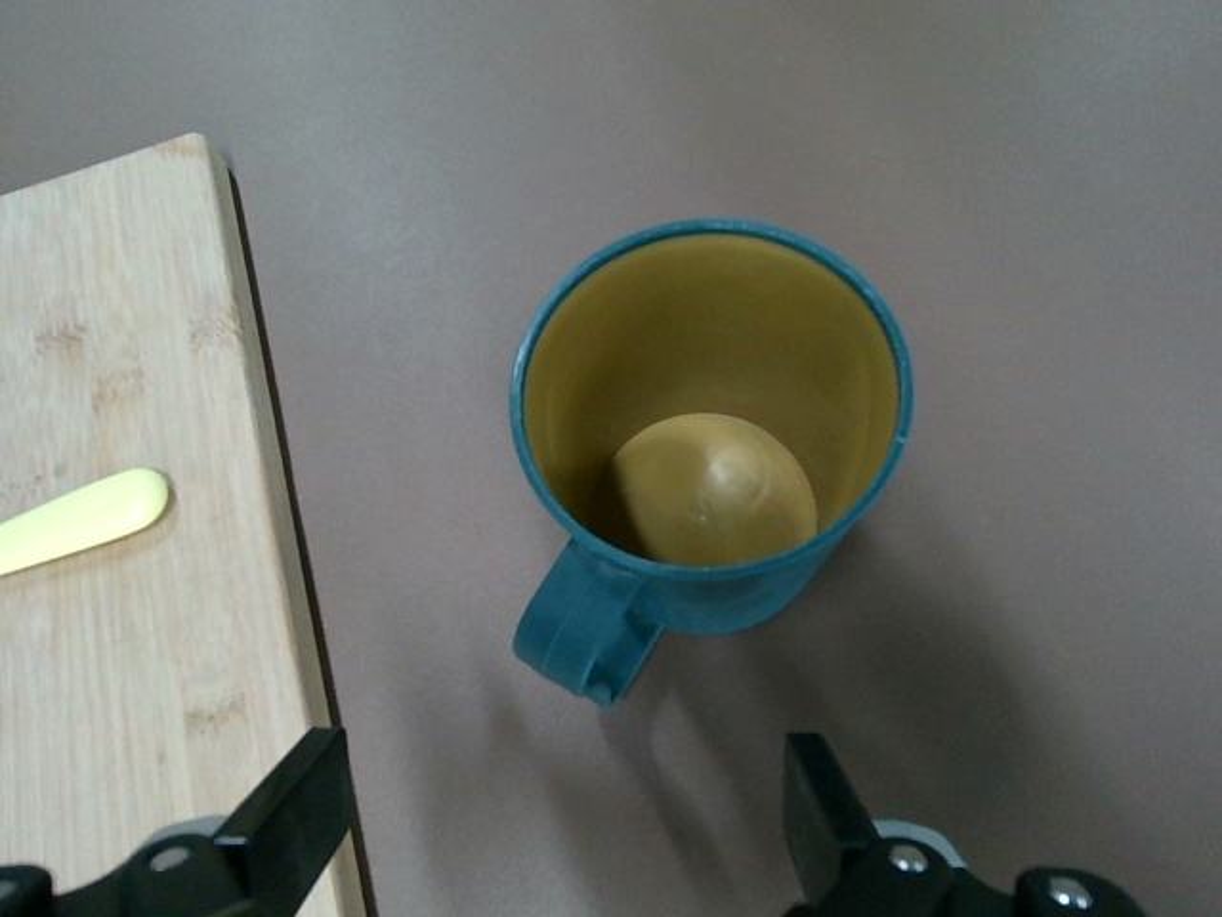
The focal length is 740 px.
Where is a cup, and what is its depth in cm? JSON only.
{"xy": [711, 430], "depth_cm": 25.2}
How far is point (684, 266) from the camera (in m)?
0.177
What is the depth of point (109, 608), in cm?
23.5
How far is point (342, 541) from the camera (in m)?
0.251
